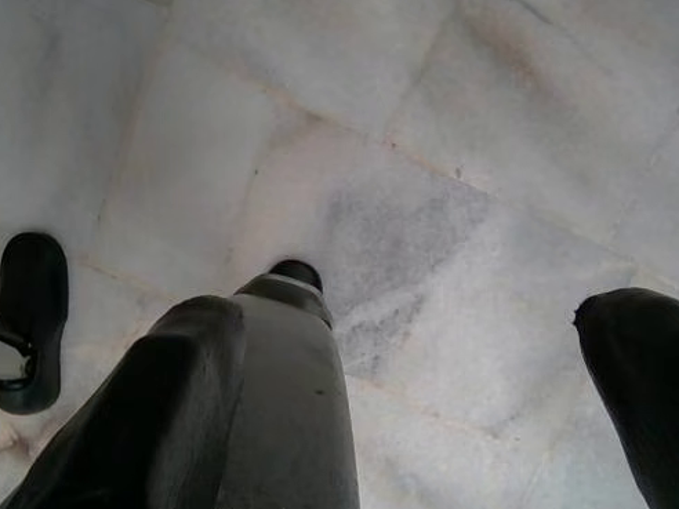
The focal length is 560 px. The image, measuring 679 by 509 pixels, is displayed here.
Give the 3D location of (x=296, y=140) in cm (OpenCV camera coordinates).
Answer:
(-4.7, -12.6, 60.8)

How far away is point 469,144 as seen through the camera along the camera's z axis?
2.009 ft

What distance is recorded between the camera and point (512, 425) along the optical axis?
0.634m

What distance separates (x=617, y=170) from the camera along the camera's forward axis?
61.7cm

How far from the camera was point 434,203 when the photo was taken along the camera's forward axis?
2.018 feet

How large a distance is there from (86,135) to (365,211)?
317mm

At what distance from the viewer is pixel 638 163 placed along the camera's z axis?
61.7 cm

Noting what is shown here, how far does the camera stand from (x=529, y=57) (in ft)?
1.991

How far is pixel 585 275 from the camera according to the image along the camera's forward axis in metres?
0.624

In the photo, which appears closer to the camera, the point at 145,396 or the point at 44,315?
the point at 145,396

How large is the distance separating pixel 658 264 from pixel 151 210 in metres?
0.574

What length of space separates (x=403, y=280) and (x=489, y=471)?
0.243 meters

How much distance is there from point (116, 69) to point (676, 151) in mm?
625

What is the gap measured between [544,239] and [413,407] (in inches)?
9.46

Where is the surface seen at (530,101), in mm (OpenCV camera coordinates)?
(211, -169, 610)

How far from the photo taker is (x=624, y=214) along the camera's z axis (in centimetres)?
62.1

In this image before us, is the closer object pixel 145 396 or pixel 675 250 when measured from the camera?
pixel 145 396

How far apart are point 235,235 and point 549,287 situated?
1.172 feet

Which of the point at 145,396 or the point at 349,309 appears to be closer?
the point at 145,396

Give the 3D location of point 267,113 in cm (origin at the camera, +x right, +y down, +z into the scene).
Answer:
(-7.9, -15.4, 60.5)

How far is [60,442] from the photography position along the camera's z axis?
0.064 metres
